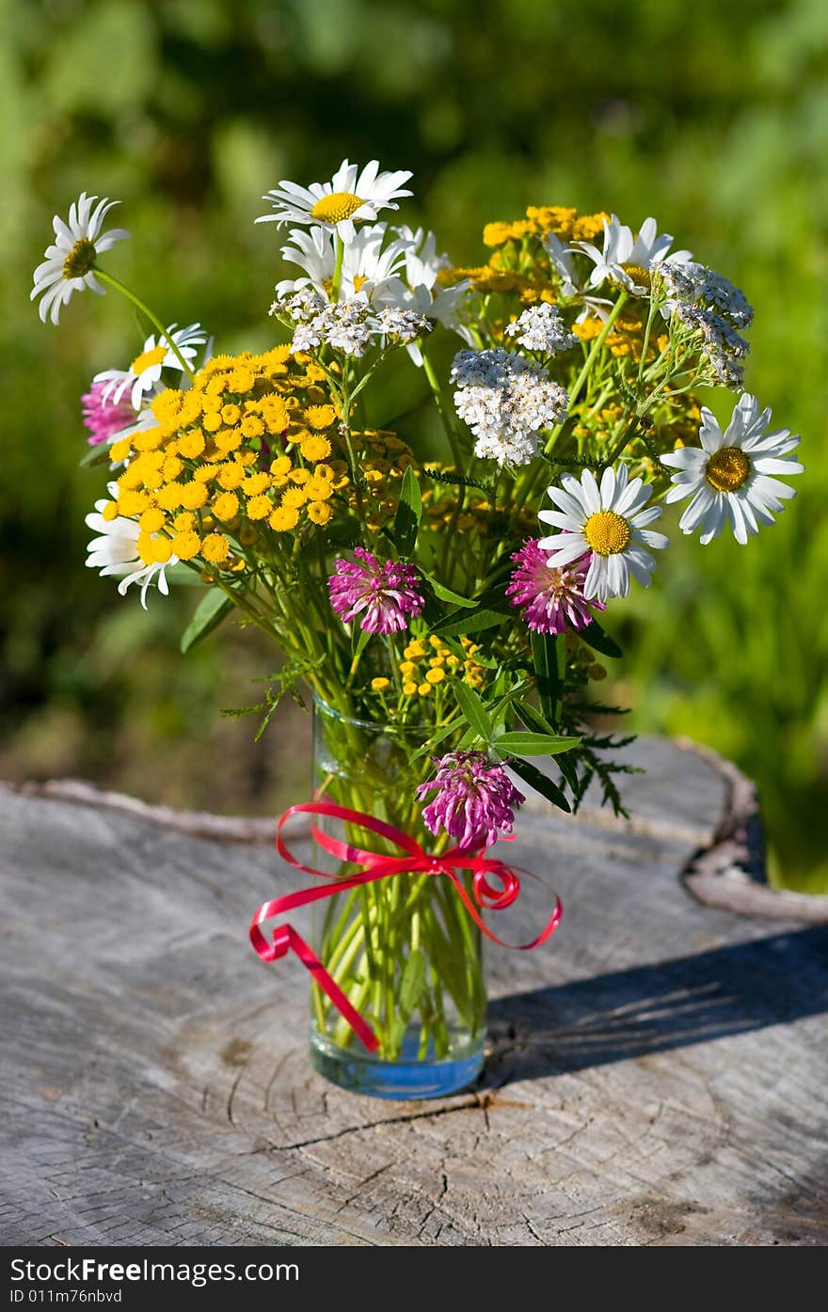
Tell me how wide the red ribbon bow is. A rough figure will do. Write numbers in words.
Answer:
eleven centimetres
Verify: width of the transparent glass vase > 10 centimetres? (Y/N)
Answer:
N
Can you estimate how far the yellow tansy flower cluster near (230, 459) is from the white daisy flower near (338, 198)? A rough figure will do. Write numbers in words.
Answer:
ten centimetres
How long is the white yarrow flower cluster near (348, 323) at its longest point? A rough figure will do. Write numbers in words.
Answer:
five centimetres
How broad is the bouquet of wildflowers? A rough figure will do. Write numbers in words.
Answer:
thirty centimetres
